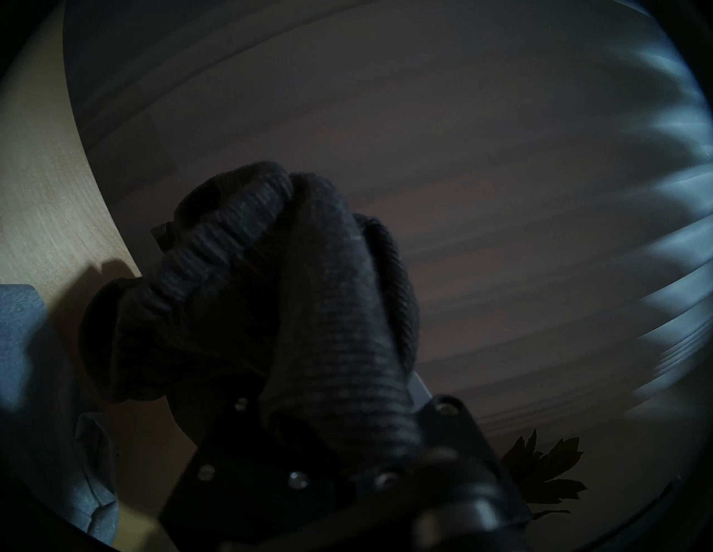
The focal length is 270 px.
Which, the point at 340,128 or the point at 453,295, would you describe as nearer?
the point at 340,128

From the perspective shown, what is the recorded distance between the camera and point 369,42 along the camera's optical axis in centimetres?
56.1

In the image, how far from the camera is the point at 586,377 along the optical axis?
940 millimetres

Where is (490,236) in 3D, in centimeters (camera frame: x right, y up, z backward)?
(39.1, 10.7, -73.7)

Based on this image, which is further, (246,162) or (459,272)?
(459,272)

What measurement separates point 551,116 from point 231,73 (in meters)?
0.821

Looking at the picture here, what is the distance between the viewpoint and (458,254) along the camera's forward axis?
765 millimetres

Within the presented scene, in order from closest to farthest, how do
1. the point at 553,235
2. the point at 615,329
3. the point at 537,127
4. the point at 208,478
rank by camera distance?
1. the point at 208,478
2. the point at 537,127
3. the point at 553,235
4. the point at 615,329

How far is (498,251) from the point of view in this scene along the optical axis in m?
0.751

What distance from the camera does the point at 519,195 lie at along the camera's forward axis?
68.9 cm

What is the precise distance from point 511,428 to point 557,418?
0.223m

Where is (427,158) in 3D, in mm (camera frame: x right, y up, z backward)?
(193, 296, -670)

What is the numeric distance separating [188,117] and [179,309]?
804 mm

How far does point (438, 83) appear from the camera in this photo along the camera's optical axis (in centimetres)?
59.4

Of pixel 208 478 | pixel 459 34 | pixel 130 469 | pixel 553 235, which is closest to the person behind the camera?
pixel 208 478

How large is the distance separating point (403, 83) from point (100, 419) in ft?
2.570

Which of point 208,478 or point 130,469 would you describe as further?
point 130,469

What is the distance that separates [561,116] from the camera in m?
0.597

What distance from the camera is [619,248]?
72.3 centimetres

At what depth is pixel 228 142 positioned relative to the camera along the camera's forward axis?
26.63 inches

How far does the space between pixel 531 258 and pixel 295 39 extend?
855mm

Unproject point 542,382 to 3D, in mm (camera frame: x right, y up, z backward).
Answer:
(739, -418, -950)

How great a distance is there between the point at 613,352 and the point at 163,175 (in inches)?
66.87
